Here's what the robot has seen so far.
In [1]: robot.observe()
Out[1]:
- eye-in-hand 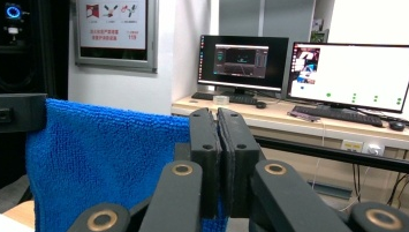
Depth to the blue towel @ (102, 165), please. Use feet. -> 0.5
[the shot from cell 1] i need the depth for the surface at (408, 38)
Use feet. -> 10.3
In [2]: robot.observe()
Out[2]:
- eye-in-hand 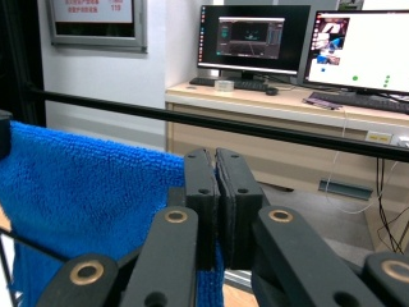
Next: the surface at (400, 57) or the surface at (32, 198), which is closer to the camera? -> surface at (32, 198)
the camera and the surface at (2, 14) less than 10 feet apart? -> Yes.
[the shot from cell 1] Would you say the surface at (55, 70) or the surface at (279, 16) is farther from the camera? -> surface at (279, 16)
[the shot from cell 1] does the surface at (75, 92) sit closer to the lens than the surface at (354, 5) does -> Yes.
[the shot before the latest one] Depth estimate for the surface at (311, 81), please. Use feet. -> 5.2
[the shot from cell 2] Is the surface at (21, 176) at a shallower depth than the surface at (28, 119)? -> Yes.
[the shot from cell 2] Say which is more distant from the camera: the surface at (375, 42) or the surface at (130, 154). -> surface at (375, 42)
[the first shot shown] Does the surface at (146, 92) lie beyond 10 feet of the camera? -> No.
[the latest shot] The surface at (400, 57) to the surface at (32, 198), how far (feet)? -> 5.3
